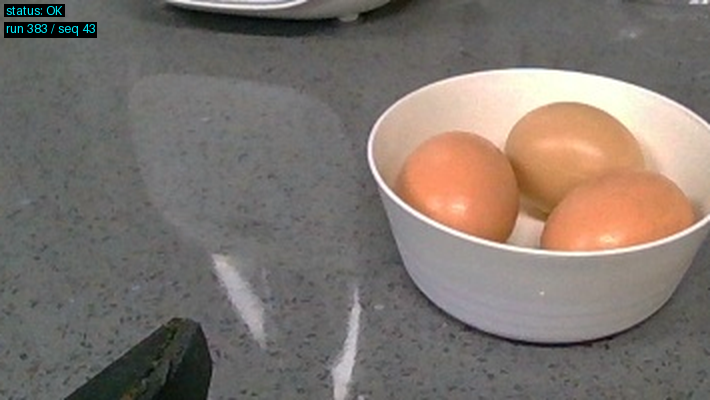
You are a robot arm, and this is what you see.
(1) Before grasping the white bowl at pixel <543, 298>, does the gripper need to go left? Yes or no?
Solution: no
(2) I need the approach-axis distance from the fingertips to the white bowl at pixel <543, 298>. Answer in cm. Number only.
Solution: 10.5
